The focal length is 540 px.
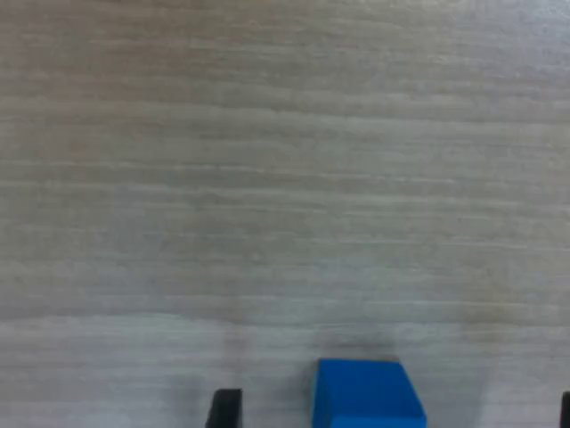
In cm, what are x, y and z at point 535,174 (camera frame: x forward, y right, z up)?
(15.0, 6.9, 1.1)

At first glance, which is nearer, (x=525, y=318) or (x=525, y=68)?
(x=525, y=68)

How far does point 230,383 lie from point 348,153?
3.06 inches

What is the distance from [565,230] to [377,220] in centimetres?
5.4

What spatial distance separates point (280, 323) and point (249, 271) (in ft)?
0.062

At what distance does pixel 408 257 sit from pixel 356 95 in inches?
1.90

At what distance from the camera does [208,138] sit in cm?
14.1

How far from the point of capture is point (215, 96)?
0.453 ft

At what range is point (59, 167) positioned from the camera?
14.1 cm

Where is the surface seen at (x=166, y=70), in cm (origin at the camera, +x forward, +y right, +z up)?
(13.5, -2.9, 3.6)

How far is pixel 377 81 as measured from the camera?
0.458 ft

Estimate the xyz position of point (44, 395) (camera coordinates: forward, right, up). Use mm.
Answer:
(162, -70, -53)

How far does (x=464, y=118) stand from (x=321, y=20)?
45 millimetres

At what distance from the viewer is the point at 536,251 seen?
0.517ft

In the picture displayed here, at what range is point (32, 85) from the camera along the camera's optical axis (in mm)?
134

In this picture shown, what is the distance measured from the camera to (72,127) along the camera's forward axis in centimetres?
13.8

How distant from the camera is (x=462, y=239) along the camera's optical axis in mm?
155

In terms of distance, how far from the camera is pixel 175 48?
0.134 m

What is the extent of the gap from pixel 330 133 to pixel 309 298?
48mm

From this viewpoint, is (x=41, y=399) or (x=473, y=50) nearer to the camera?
(x=473, y=50)

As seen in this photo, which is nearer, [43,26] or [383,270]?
[43,26]
